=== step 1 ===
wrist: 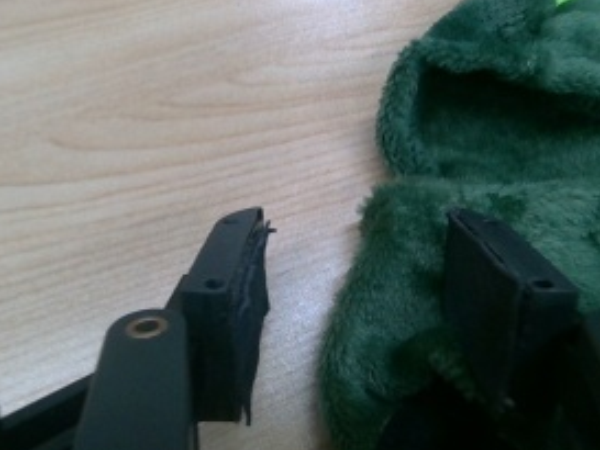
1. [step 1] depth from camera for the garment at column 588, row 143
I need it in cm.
13.7 cm
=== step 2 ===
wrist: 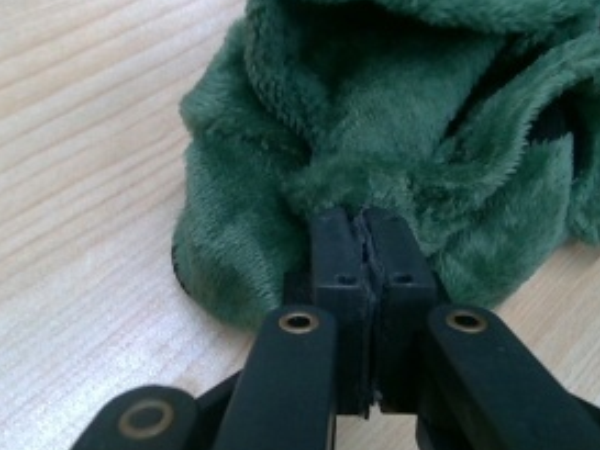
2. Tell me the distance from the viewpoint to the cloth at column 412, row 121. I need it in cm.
10.7 cm
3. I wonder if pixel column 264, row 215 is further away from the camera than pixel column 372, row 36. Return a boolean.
false
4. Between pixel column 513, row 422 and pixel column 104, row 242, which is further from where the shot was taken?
pixel column 104, row 242
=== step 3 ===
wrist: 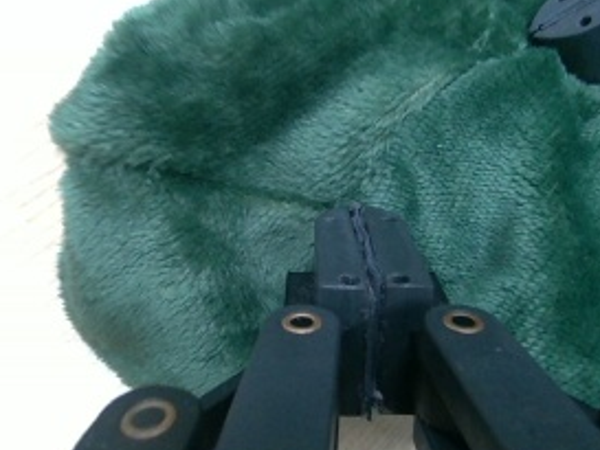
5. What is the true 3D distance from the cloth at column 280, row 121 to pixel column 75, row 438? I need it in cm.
9.2 cm
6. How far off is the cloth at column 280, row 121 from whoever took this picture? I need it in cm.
10.0 cm
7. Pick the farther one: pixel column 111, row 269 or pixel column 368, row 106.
pixel column 368, row 106
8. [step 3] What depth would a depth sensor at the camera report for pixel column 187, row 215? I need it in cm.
9.2 cm
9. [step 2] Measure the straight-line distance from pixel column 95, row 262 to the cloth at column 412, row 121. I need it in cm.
9.7 cm
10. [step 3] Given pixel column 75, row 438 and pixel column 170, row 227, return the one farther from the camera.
pixel column 75, row 438
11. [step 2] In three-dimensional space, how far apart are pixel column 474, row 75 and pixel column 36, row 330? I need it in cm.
13.5 cm
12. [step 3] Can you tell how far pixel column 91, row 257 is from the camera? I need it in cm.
8.9 cm
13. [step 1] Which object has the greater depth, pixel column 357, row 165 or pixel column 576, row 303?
pixel column 357, row 165
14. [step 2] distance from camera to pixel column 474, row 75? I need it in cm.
12.3 cm
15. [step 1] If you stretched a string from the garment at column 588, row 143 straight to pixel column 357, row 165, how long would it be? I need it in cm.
6.8 cm
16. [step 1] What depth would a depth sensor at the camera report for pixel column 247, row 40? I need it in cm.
15.2 cm
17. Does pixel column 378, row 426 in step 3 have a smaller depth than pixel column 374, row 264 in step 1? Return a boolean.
false
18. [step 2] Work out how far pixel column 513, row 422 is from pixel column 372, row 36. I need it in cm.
9.6 cm
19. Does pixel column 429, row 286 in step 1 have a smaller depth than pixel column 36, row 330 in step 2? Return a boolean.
true
